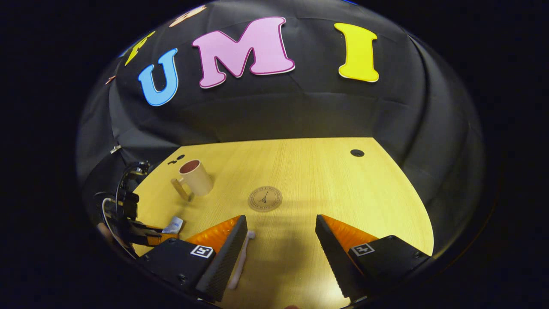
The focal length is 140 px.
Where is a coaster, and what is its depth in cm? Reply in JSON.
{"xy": [265, 198], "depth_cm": 33.8}
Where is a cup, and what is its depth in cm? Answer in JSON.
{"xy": [196, 177], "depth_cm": 33.8}
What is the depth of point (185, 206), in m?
0.323
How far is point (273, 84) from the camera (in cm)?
41.7
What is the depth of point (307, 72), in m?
0.373
